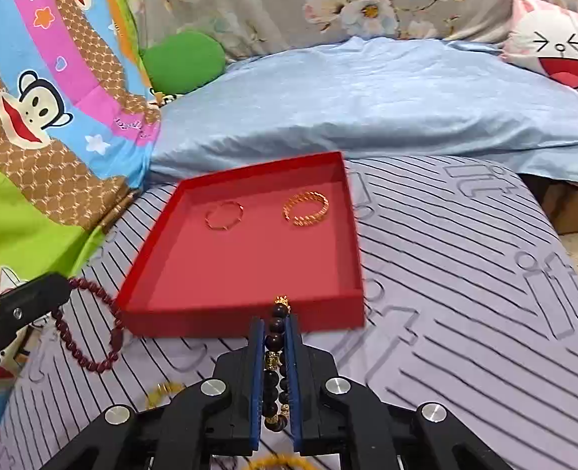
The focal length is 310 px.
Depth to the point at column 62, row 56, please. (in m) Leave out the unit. 0.522
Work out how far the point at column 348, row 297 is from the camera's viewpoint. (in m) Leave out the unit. 0.221
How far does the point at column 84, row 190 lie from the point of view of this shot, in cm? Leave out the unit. 52.3
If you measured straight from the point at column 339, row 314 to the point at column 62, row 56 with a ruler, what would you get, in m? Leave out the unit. 0.840
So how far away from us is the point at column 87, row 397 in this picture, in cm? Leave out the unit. 24.3
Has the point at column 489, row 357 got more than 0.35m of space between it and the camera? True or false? false
